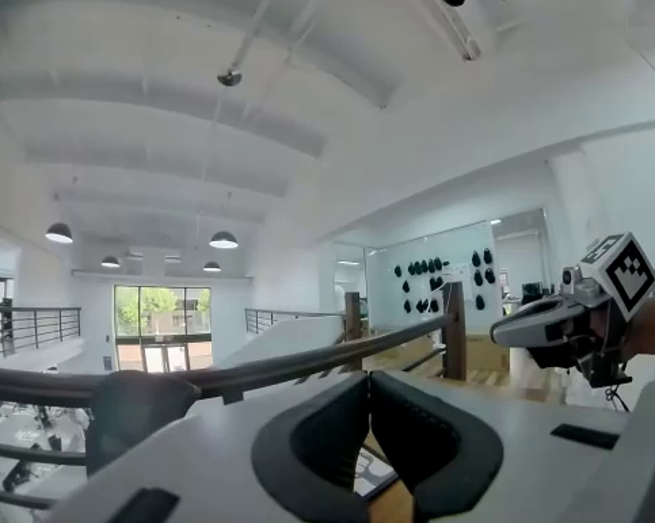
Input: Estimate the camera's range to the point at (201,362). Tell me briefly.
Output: 5.82 m, roughly.
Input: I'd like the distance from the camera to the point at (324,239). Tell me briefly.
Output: 3.35 m.
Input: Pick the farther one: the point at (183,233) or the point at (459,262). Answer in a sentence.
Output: It would be the point at (183,233).
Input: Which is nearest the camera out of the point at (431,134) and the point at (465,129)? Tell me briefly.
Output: Looks like the point at (465,129).
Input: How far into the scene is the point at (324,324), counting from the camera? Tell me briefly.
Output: 2.46 m or so.
